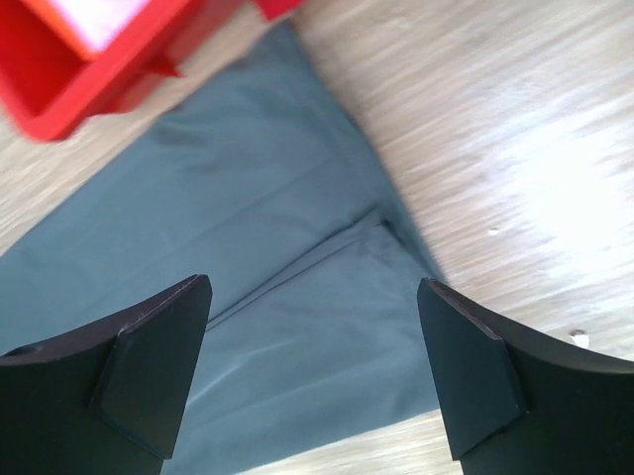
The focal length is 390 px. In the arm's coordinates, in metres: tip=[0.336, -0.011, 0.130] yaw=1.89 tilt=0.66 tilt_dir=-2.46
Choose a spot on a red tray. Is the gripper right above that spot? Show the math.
Red tray: pixel (52, 89)
Spot straight below the gripper: (362, 219)
Gap right in the picture ≈ -0.180 m
Gap up in the picture ≈ 0.081 m
Picture right, in the arm's axes = (cos(yaw), sin(yaw)) = (cos(1.89), sin(1.89)) = (-0.314, 0.949)
Picture up, in the arm's axes = (-sin(yaw), cos(yaw)) = (-0.949, -0.314)
Move = gap right × picture right + gap up × picture up = -0.180 × (-0.314, 0.949) + 0.081 × (-0.949, -0.314) = (-0.020, -0.196) m
New position = tip + move = (0.336, -0.011) + (-0.020, -0.196) = (0.316, -0.207) m
Length of the move = √((-0.020)² + (-0.196)²) = 0.197 m
Lined up (within 0.02 m)? 0.197 ≥ 0.02, so no
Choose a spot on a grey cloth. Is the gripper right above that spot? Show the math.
Grey cloth: pixel (254, 188)
Spot straight below the gripper: (362, 219)
Gap right in the picture ≈ -0.078 m
Gap up in the picture ≈ 0.018 m
Picture right, in the arm's axes = (cos(yaw), sin(yaw)) = (cos(1.89), sin(1.89)) = (-0.314, 0.949)
Picture up, in the arm's axes = (-sin(yaw), cos(yaw)) = (-0.949, -0.314)
Move = gap right × picture right + gap up × picture up = -0.078 × (-0.314, 0.949) + 0.018 × (-0.949, -0.314) = (0.007, -0.080) m
New position = tip + move = (0.336, -0.011) + (0.007, -0.080) = (0.343, -0.091) m
Length of the move = √(0.007² + (-0.080)²) = 0.080 m
Lined up (within 0.02 m)? 0.080 ≥ 0.02, so no
